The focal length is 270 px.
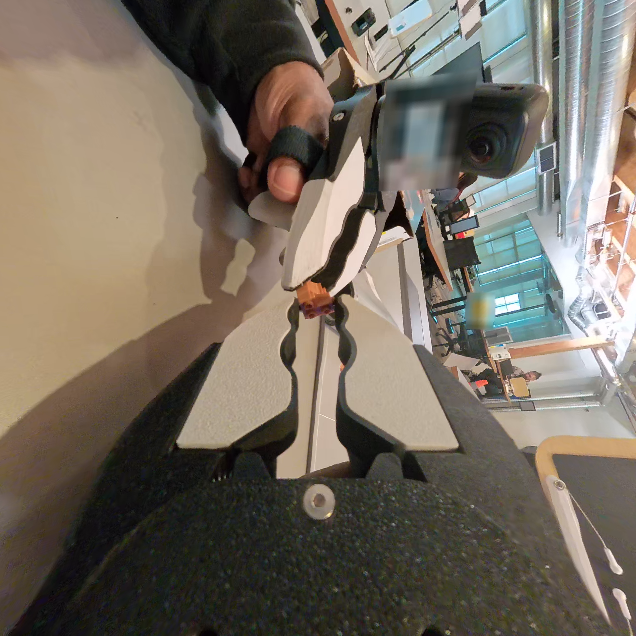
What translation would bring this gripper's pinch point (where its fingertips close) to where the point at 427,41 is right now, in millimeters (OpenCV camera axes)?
(1801, -4547, 4259)

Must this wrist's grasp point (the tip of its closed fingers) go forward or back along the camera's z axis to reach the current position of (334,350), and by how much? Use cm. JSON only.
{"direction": "forward", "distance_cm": 13.5}

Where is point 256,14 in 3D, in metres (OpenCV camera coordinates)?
(-0.040, -0.200, 0.175)

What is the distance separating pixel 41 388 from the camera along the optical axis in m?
0.10

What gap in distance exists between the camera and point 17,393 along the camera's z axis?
98 mm

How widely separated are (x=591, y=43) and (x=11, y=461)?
5.80 meters

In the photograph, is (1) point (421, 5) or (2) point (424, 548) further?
(1) point (421, 5)

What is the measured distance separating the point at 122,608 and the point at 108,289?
130mm

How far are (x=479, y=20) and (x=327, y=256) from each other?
5163 millimetres

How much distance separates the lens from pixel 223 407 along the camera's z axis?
0.233 feet

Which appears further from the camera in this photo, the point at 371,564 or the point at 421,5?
the point at 421,5

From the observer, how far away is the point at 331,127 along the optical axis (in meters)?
0.14

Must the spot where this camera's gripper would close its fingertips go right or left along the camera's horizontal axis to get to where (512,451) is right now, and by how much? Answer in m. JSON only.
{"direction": "right", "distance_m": 0.046}

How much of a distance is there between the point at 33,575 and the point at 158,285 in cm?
12.1

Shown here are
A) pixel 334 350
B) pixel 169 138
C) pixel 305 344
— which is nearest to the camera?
pixel 169 138

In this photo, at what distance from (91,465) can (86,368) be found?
0.130ft

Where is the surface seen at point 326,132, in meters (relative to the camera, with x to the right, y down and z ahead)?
(0.005, -0.120, 0.172)

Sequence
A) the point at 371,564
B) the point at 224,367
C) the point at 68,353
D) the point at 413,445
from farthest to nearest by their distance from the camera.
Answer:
the point at 68,353 → the point at 224,367 → the point at 413,445 → the point at 371,564

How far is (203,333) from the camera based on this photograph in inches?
6.51

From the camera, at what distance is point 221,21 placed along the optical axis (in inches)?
6.88

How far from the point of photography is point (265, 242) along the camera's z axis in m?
0.24

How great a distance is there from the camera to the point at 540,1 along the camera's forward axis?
3.75 meters

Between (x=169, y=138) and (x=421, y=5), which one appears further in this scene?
(x=421, y=5)

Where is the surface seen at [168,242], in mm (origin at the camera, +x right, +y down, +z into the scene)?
(-91, -45, 162)

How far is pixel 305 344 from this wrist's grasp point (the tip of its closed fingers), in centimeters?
11.0

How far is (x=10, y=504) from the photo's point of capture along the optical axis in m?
0.09
